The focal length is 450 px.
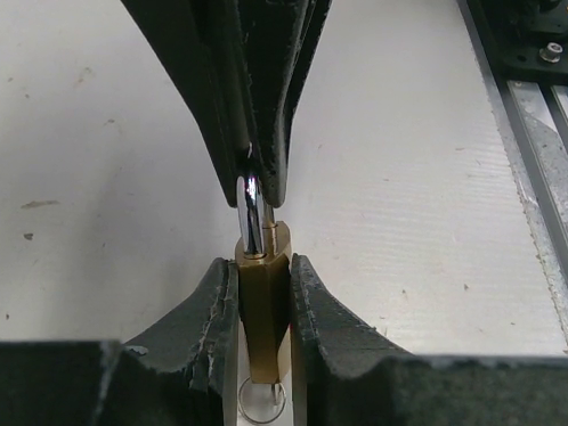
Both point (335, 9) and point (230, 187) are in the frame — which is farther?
point (335, 9)

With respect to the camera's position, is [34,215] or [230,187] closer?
[230,187]

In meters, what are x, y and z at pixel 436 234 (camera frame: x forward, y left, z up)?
(0.214, -0.072, -0.010)

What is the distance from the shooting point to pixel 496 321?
0.193 meters

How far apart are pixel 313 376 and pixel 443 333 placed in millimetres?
135

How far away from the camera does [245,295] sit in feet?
0.440

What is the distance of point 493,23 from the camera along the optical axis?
1.008 feet

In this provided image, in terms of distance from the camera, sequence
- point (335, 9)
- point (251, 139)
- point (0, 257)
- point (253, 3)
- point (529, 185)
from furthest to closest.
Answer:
point (335, 9) > point (529, 185) > point (0, 257) > point (251, 139) > point (253, 3)

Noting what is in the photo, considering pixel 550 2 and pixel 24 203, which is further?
pixel 550 2

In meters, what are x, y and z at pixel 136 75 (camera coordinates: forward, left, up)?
(0.245, 0.082, 0.076)

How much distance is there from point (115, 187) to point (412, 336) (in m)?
0.146

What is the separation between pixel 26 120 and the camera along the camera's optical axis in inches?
8.58

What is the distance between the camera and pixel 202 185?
0.691 feet

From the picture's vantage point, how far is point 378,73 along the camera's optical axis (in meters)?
0.273

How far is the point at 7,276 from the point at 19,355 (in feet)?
0.553

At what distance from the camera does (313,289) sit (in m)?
0.111

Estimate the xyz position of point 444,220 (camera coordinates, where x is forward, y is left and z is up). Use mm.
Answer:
(219, -77, -4)

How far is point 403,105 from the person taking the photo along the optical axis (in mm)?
260

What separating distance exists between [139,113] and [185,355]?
18.7 centimetres

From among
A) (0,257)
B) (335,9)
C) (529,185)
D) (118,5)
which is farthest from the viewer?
(335,9)

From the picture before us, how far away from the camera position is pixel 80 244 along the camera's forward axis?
0.186 meters

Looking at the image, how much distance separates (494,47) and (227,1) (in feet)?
0.843

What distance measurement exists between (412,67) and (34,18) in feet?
0.759
